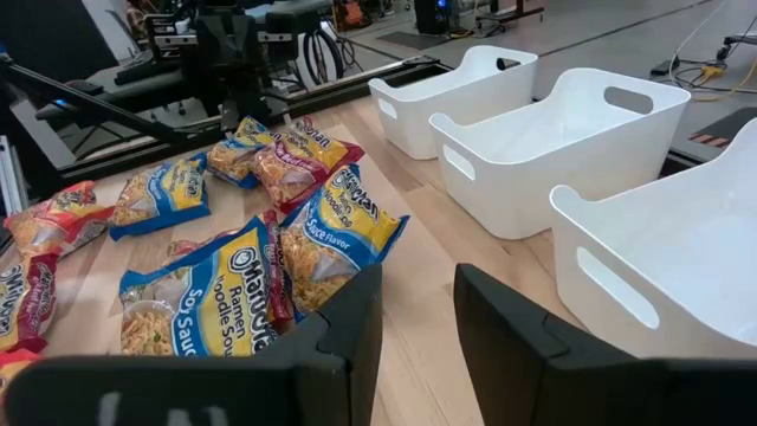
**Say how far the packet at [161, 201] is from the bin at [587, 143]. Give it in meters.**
about 0.463 meters

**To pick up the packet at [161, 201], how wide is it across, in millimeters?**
about 110 millimeters

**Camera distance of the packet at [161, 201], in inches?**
about 18.1 inches

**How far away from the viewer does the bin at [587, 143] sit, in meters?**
about 0.297 meters

